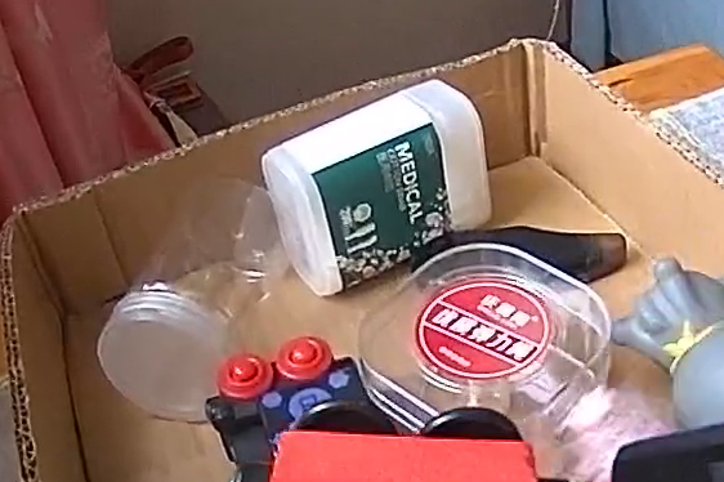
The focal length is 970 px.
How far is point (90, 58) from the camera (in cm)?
98.8
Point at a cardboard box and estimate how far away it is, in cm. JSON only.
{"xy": [576, 156], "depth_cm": 43.6}
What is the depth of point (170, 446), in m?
0.352
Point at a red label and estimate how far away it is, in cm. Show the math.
Location: (483, 330)
Edge pixels: (413, 333), (551, 325)
Size in the image = √((551 - 413)² + (333 - 325)²) = 138 px
True size ≈ 4.5 cm
Distance = focal length · true size / size in the image = 970 · 4.5 / 138 = 31.6 cm
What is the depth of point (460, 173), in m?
0.400
